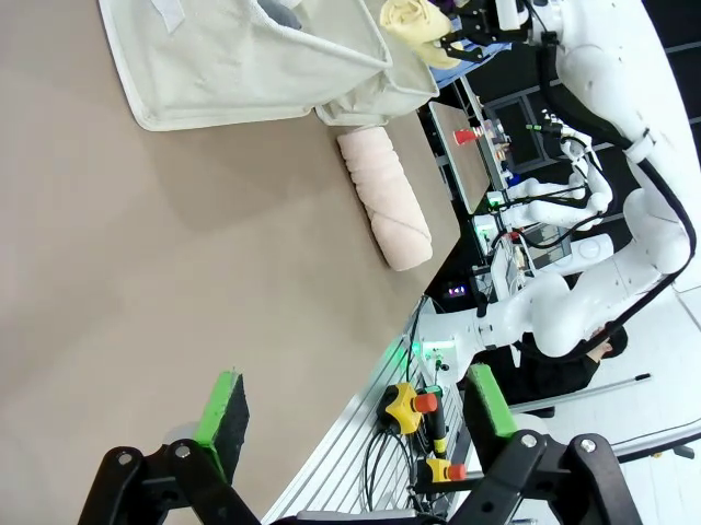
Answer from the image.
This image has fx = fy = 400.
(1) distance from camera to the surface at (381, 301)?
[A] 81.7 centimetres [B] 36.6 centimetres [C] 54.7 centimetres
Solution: [C] 54.7 centimetres
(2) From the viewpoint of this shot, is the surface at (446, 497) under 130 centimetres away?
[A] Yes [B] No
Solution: [A] Yes
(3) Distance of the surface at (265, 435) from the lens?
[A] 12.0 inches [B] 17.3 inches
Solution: [A] 12.0 inches
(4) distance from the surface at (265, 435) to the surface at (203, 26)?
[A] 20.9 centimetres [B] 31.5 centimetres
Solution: [B] 31.5 centimetres
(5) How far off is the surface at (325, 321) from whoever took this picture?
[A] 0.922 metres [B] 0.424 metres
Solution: [B] 0.424 metres
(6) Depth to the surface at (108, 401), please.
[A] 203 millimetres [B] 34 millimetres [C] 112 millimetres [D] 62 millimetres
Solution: [A] 203 millimetres
